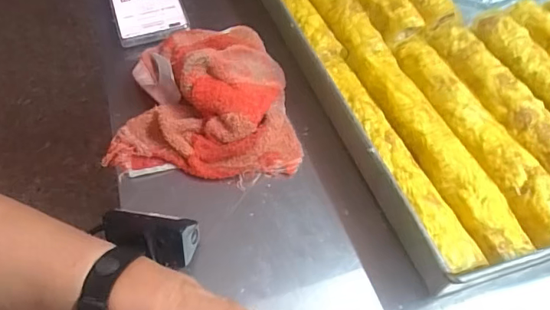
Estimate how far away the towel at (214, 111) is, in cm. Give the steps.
Endpoints: (102, 158), (302, 158)
Real size ≈ 17.9 cm
Size in the image = 302 − 102 = 200 px
Focal length ≈ 480 px
Distance = focal length × real size / size in the image = 480 × 17.9 / 200 = 43.0 cm
